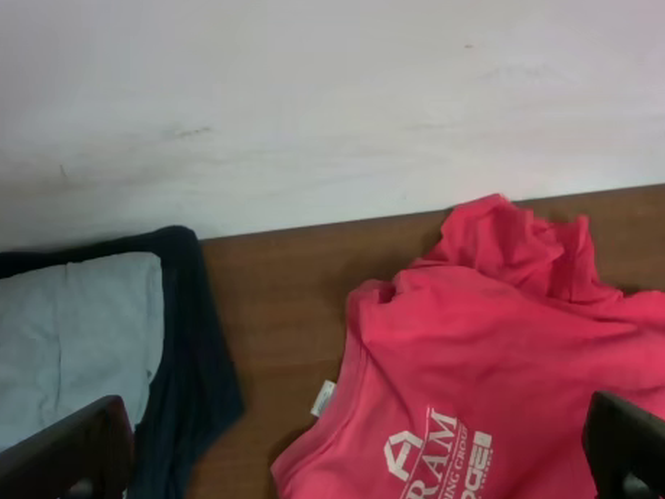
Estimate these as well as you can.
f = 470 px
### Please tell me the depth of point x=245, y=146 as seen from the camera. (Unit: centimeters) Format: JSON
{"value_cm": 39.8}

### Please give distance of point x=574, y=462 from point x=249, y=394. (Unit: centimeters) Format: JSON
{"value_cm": 30.0}

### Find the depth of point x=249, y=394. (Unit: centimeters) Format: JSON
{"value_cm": 45.3}

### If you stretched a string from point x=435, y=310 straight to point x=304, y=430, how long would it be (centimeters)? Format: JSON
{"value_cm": 16.7}

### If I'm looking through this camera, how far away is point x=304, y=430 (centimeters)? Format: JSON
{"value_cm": 43.6}

